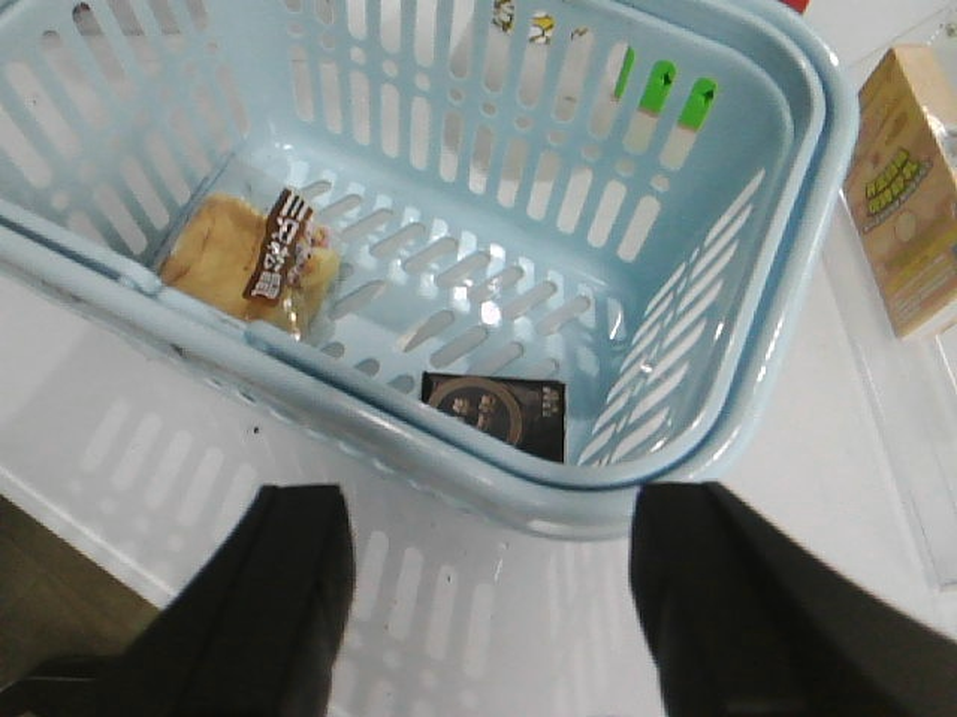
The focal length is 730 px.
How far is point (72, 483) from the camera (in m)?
0.372
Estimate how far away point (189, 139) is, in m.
0.398
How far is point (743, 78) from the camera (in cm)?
29.9
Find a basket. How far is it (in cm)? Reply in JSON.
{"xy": [586, 202], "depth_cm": 39.7}
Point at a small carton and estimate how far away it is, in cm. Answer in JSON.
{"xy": [899, 185], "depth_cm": 42.7}
